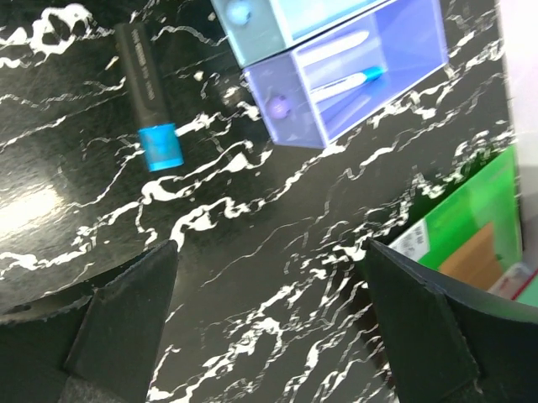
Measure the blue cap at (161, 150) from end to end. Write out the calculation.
Physical size ≈ 3.2 cm
Edge pixels: (156, 126), (166, 168)
Apparent size = √((166 − 156)² + (168 − 126)²) = 43 px
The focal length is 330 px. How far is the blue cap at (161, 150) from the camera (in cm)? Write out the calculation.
Distance = focal length × physical size / apparent size = 330 × 3.2 / 43 = 24.6 cm
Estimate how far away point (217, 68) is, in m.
0.276
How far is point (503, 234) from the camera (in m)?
0.540
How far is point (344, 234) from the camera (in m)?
0.378
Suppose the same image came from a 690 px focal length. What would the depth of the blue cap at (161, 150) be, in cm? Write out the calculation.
Distance = focal length × physical size / apparent size = 690 × 3.2 / 43 = 51.3 cm
